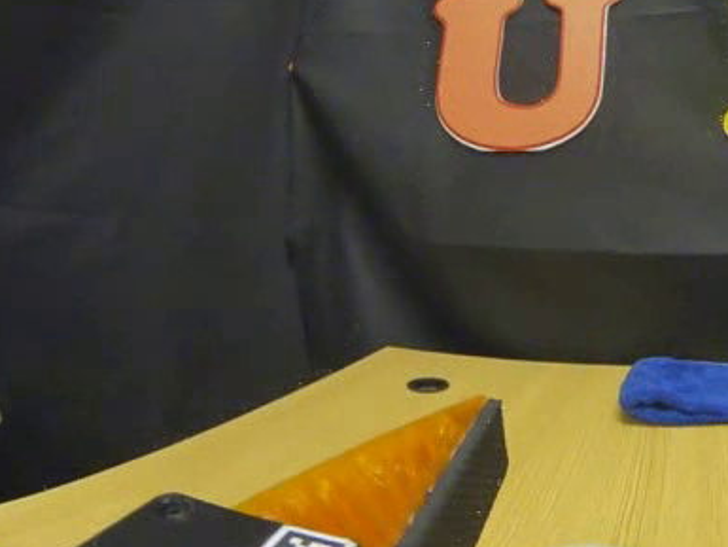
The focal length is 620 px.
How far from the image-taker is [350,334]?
3.290 ft

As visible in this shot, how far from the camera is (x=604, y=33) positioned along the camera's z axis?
26.97 inches

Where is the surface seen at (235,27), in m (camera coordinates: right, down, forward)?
(-0.245, -0.421, 0.906)

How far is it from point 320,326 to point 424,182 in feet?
1.078

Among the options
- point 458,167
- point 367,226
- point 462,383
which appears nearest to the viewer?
point 462,383

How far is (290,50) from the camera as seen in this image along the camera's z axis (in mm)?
967

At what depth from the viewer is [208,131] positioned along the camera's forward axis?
90.5 cm

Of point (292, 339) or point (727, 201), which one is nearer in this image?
point (727, 201)

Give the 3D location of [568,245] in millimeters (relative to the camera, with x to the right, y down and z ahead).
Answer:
(259, -39, 729)

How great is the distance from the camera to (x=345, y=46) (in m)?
0.926

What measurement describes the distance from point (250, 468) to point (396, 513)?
1.428 ft

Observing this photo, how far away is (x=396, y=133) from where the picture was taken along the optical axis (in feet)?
2.893

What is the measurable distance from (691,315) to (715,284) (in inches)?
2.16

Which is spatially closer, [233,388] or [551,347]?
[551,347]

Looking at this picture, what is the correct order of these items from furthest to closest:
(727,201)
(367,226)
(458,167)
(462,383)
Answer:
(367,226)
(458,167)
(462,383)
(727,201)

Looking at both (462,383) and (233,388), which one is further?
(233,388)

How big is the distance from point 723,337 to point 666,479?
313mm

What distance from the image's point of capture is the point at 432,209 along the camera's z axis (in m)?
0.853

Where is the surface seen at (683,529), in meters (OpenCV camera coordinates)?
(0.189, 0.213, 0.342)

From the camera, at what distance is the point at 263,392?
38.24 inches

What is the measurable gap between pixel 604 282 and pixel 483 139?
0.282m

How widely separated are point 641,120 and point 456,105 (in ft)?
0.914

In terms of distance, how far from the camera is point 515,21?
2.529ft
